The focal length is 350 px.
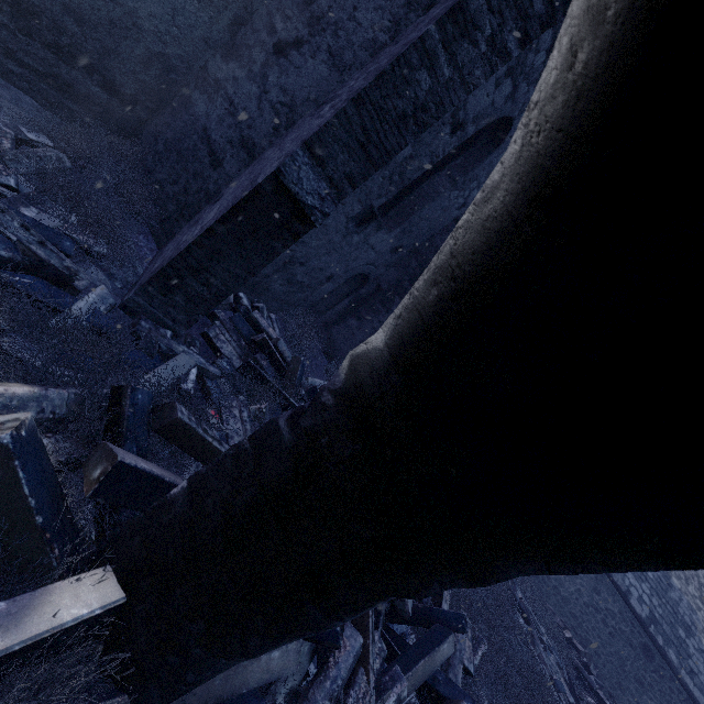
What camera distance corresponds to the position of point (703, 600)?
13836mm

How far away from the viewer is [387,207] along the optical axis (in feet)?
21.9

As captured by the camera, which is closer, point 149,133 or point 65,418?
point 65,418

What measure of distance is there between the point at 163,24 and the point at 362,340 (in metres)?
6.01

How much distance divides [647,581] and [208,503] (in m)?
18.4

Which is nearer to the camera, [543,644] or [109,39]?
[109,39]

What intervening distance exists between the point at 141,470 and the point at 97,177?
421 centimetres

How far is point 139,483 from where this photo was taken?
80.2 inches

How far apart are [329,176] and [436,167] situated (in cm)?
386

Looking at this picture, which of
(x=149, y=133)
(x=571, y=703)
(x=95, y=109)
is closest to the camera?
(x=95, y=109)

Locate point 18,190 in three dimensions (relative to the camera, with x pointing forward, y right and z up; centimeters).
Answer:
(311, -295, 142)

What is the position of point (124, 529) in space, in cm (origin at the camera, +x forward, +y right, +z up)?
(184, -119, -93)

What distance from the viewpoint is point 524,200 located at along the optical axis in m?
0.72

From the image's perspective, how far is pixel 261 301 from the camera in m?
6.50

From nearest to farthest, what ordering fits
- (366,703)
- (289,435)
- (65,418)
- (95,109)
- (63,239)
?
(289,435) → (65,418) → (366,703) → (63,239) → (95,109)

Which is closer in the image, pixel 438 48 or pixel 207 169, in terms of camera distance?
pixel 438 48

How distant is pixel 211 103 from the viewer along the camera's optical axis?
4859mm

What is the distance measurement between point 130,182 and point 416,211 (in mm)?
4662

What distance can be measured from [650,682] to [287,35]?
68.3ft

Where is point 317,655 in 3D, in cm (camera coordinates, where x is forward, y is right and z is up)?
(290, -29, -249)

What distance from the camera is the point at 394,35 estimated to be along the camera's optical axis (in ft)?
13.2

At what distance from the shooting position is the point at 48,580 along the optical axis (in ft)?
5.30

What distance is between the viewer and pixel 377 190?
5539 mm
